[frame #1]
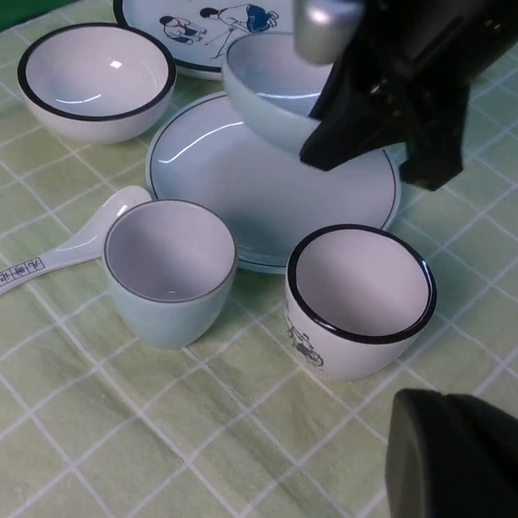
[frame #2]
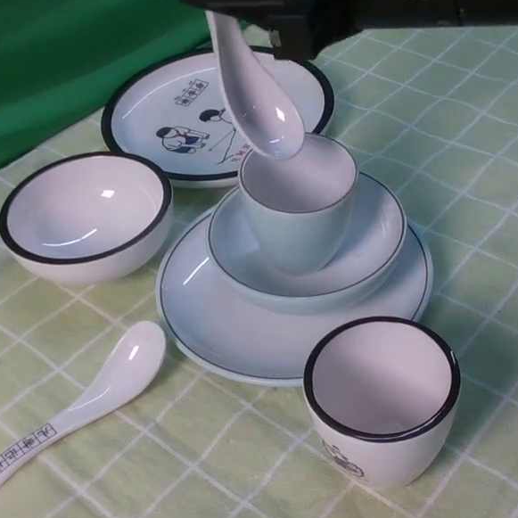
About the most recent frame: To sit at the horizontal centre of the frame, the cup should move left.
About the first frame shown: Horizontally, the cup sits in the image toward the left.
